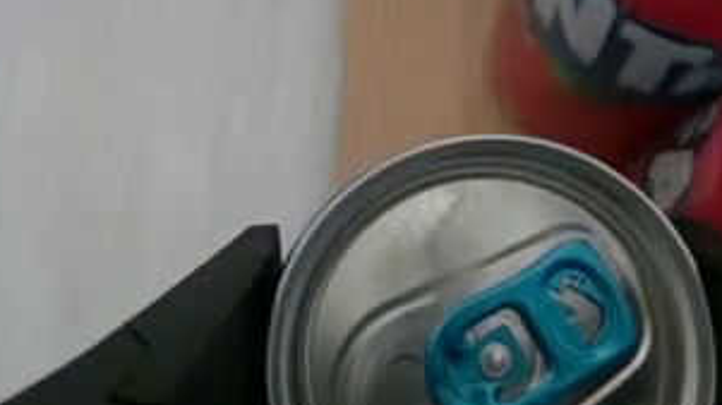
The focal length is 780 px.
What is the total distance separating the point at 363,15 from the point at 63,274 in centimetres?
14.4

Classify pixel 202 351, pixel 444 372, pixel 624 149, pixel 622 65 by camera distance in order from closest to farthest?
1. pixel 202 351
2. pixel 444 372
3. pixel 622 65
4. pixel 624 149

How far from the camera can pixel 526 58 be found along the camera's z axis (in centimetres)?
20.4

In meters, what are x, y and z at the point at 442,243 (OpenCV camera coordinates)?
(0.010, 0.005, 0.099)

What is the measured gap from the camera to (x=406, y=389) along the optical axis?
9.7 centimetres

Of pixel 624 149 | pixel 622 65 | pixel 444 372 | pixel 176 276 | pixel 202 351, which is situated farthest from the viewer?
pixel 176 276

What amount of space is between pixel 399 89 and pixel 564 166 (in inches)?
6.28

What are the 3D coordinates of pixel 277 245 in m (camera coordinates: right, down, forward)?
(-0.010, 0.005, 0.100)

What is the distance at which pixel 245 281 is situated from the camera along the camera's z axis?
0.087 metres

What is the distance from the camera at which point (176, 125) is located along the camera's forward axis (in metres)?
0.302

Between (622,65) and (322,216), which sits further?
(622,65)

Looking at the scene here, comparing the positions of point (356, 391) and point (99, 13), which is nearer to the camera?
point (356, 391)

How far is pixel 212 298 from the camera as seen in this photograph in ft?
0.272

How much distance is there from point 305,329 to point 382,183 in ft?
0.066

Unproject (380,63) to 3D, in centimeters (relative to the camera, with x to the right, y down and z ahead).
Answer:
(0.7, -4.6, 25.7)

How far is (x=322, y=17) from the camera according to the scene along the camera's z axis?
30.8 centimetres

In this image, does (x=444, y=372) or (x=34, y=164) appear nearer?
(x=444, y=372)

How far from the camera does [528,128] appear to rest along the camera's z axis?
23.3 cm

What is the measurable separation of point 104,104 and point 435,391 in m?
0.242

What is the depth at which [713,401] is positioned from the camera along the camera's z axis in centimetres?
8.7

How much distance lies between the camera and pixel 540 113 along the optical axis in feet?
0.713

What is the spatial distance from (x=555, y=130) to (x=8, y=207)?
0.203 m

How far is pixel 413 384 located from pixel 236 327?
0.092 feet
